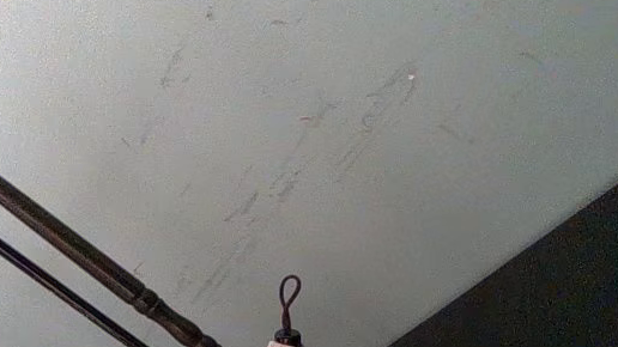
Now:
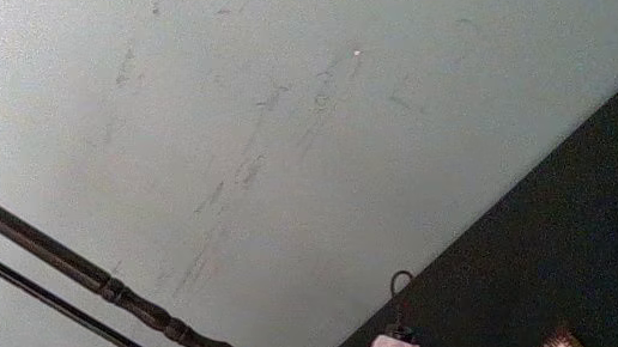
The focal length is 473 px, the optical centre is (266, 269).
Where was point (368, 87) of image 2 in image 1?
[418, 113]
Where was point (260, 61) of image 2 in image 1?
[310, 76]
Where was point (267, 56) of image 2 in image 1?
[318, 72]
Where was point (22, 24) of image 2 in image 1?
[70, 16]
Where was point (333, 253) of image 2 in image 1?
[361, 275]
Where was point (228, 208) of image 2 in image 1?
[258, 221]
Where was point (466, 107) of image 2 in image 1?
[516, 142]
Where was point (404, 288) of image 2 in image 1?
[430, 318]
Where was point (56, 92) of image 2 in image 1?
[97, 88]
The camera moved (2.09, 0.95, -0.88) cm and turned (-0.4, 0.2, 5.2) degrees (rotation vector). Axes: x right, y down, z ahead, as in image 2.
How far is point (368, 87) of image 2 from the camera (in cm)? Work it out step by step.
Match in image 1: (418, 113)
Lens distortion: small
Without the rotation = (418, 113) rotated by (0.4, -0.2, -5.2) degrees = (402, 96)
Parallax in x = 402 - 368 = 34 px
Pixels from centre = 402 - 266 = 136 px
Depth = (focal length * move right - pixels from centre * move ahead) / parallax = (473 * 2.09 - 136 * (-0.88)) / 34 = (988.57 - (-119.68)) / 34 = 1108.25 / 34 = 32.6 cm
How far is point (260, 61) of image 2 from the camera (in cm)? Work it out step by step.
Match in image 1: (310, 76)
Lens distortion: small
Without the rotation = (310, 76) rotated by (0.4, -0.2, -5.2) degrees = (291, 69)
Parallax in x = 291 - 260 = 31 px
Pixels from centre = 291 - 266 = 25 px
Depth = (focal length * move right - pixels from centre * move ahead) / parallax = (473 * 2.09 - 25 * (-0.88)) / 31 = (988.57 - (-22)) / 31 = 1010.57 / 31 = 32.6 cm
